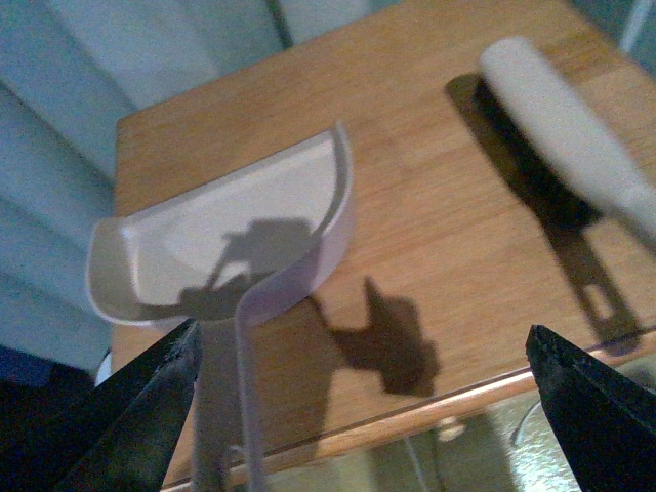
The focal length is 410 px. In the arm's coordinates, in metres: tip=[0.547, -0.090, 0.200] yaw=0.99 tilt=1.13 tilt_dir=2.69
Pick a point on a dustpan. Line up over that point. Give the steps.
Dustpan: at (237, 236)
Spot straight below the gripper: (408, 446)
Error right in the image ≈ -0.123 m
Error up in the image ≈ 0.158 m
Image right, in the arm's axes = (cos(yaw), sin(yaw)) = (cos(0.99), sin(0.99)) = (0.549, 0.836)
Image up, in the arm's axes = (-sin(yaw), cos(yaw)) = (-0.836, 0.549)
Move = error right × image right + error up × image up = -0.123 × (0.549, 0.836) + 0.158 × (-0.836, 0.549) = (-0.200, -0.016) m
New position = tip + move = (0.547, -0.090) + (-0.200, -0.016) = (0.347, -0.106) m
Length of the move = √((-0.200)² + (-0.016)²) = 0.201 m
Lined up to begin with (within 0.02 m)? 0.201 ≥ 0.02, so no
